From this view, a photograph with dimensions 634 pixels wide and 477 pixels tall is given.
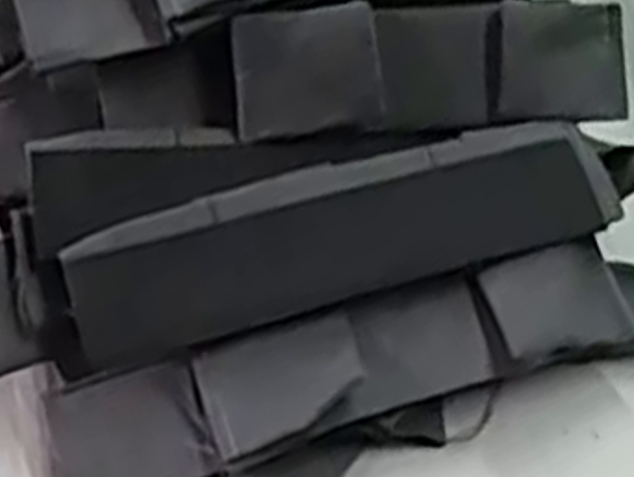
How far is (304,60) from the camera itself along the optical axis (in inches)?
18.33

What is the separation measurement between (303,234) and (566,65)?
0.417 ft

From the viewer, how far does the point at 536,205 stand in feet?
1.50

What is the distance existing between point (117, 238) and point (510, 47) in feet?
0.54

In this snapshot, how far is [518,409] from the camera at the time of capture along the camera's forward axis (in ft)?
1.49

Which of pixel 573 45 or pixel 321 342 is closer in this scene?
pixel 321 342

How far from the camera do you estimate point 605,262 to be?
1.556 ft

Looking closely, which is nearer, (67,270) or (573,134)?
(67,270)

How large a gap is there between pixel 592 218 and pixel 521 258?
0.102 feet

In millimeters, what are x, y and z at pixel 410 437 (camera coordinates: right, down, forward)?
(32, 68, 443)

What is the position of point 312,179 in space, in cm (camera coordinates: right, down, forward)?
(-0.2, -2.1, 45.6)

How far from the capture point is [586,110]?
1.623 ft

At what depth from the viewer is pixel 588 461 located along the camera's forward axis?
0.44 metres

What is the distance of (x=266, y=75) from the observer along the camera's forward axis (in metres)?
0.47

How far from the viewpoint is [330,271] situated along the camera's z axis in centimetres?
44.1

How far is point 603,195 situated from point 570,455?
0.10 metres

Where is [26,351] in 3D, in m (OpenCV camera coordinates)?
(-0.096, 0.038, 0.442)

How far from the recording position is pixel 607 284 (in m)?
0.46

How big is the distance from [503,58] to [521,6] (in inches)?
0.82

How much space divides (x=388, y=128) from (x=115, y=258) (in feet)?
0.36
